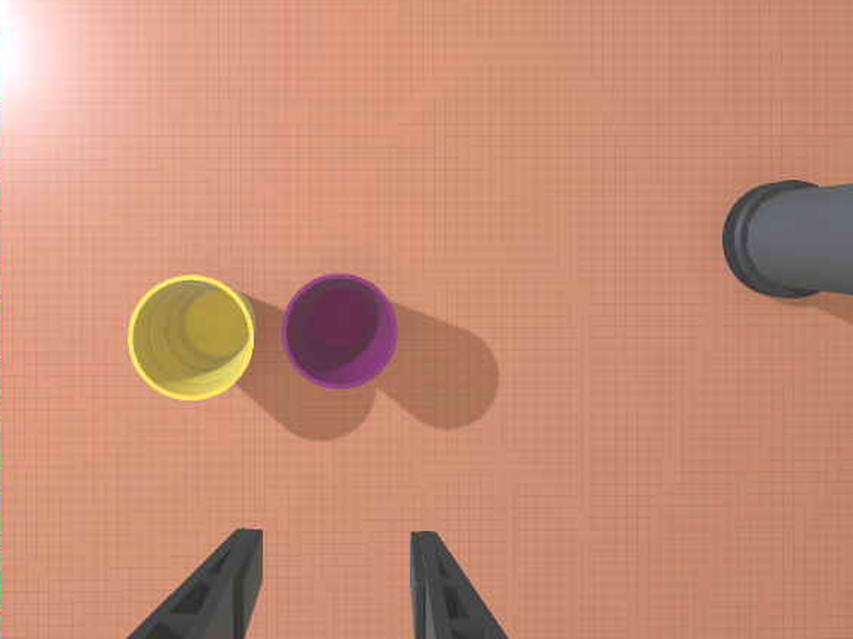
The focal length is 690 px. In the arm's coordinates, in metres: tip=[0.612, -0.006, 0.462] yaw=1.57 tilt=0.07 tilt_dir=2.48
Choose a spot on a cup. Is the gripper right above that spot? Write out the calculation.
Cup: at (340, 330)
Going straight down, the gripper lands at: (346, 346)
Offset right in the image ≈ -0.005 m
Offset up in the image ≈ 0.012 m
Image right, in the arm's axes = (cos(yaw), sin(yaw)) = (cos(1.57), sin(1.57)) = (0.001, 1.000)
Image up, in the arm's axes = (-sin(yaw), cos(yaw)) = (-1.000, 0.001)
Move = offset right × image right + offset up × image up = -0.005 × (0.001, 1.000) + 0.012 × (-1.000, 0.001) = (-0.012, -0.005) m
Target = tip + move = (0.612, -0.006) + (-0.012, -0.005) = (0.600, -0.011) m
Length of the move = √((-0.012)² + (-0.005)²) = 0.013 m
Lined up (within 0.02 m)? 0.013 < 0.02, so yes
